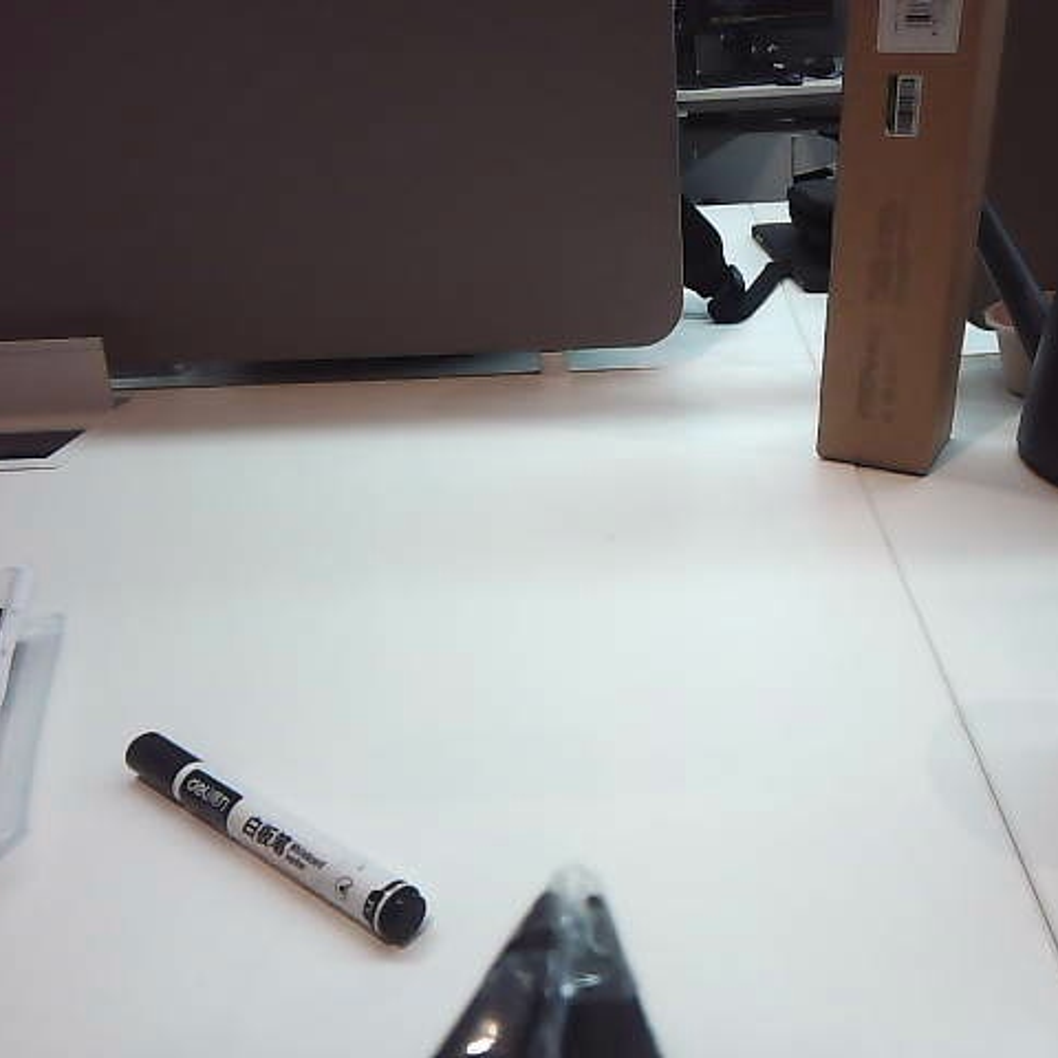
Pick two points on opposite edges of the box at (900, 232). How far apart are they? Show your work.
Real span ≈ 7.1 cm
Edges: (837, 227), (976, 238)
Apparent span = √((976 − 837)² + (238 − 227)²) = 139 px
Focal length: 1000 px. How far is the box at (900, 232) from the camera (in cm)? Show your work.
Distance from the camera = focal length × real span ÷ apparent span = 1000 × 7.1 ÷ 139 = 51.1 cm
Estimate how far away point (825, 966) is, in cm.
27.3
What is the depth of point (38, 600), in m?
0.477
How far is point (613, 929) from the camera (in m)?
0.287
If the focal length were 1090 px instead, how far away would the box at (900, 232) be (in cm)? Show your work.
Distance from the camera = focal length × real span ÷ apparent span = 1090 × 7.1 ÷ 139 = 55.7 cm
